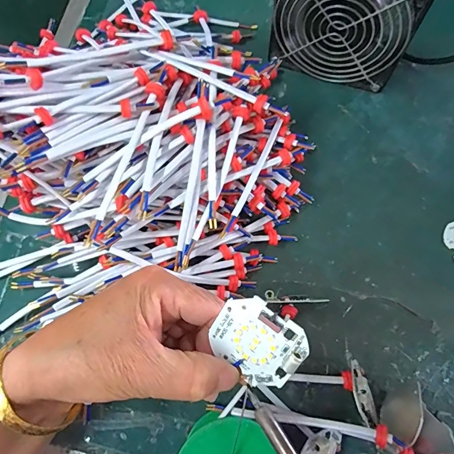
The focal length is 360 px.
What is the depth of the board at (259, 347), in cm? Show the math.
Edge pixels: (220, 310), (295, 372)
Actual size ≈ 5.0 cm
Apparent size = √((295 - 220)² + (372 - 310)²) = 97 px
Distance from the camera = focal length · actual size / apparent size = 360 · 5.0 / 97 = 18.6 cm
